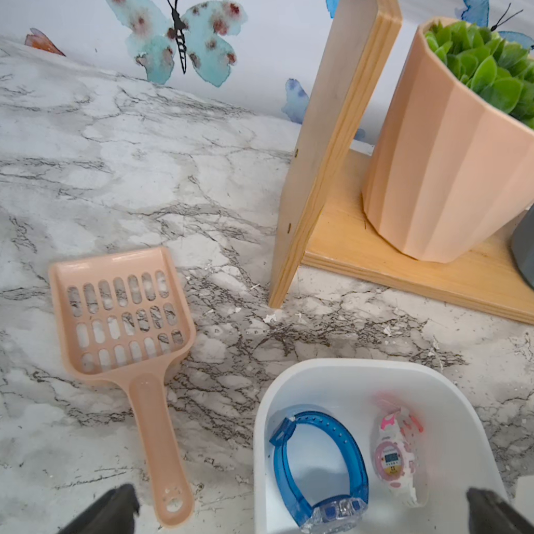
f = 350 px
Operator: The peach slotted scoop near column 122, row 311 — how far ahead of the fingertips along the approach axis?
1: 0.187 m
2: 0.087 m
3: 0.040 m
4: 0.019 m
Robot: 1
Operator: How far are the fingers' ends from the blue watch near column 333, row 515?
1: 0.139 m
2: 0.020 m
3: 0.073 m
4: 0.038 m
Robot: 1
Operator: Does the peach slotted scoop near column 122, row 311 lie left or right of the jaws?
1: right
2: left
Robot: 2
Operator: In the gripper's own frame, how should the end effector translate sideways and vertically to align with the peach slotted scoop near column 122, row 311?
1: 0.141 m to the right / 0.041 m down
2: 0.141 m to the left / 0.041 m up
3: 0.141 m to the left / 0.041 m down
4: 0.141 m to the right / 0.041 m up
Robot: 3
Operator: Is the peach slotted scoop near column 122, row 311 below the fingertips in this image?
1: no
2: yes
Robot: 1
